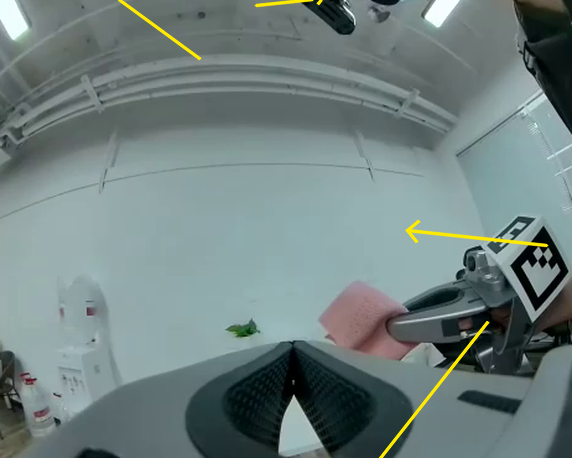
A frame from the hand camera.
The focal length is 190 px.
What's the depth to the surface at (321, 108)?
6.7 feet
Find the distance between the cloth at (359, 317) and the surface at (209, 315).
4.0 feet
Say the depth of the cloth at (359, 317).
0.6 feet
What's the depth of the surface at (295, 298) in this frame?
4.2 feet
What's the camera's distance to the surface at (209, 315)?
3.7 feet
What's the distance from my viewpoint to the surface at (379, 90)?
5.3 feet
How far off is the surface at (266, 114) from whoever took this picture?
6.0 feet
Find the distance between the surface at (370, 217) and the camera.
5.4 feet
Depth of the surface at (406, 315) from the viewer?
0.5 feet
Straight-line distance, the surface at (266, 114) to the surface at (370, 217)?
4.8 feet
